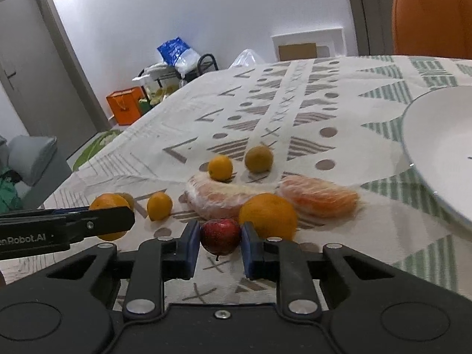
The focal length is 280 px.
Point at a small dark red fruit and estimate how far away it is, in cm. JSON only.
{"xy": [219, 234], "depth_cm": 12.2}
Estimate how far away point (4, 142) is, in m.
1.549
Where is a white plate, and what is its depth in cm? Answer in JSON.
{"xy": [456, 132], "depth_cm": 19.6}
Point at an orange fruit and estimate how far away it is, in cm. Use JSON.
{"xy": [273, 217], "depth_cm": 17.1}
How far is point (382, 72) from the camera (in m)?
0.342
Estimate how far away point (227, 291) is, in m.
0.169
